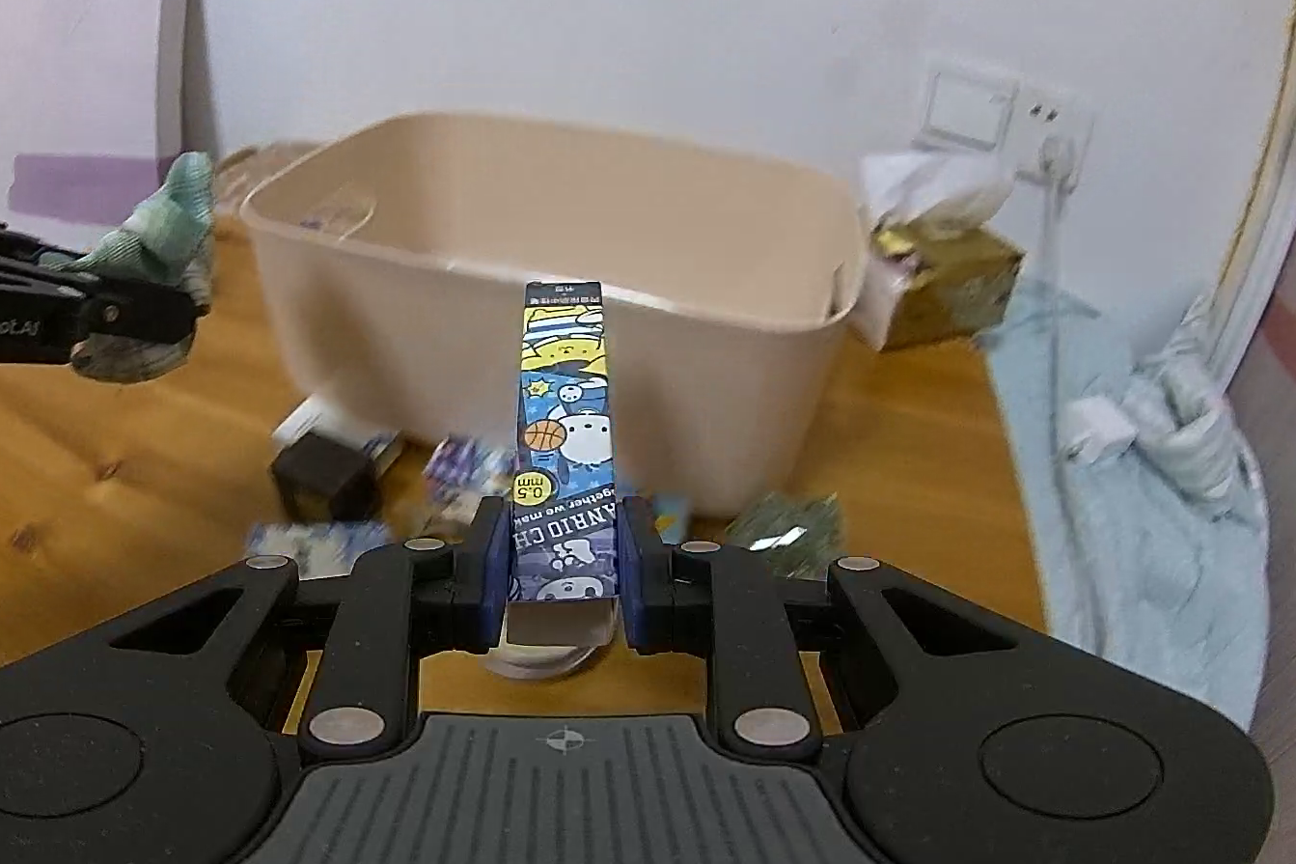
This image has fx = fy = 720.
> Any idea how wide the cartoon-printed box is? Reply in plain English.
Maybe 2.0 centimeters.
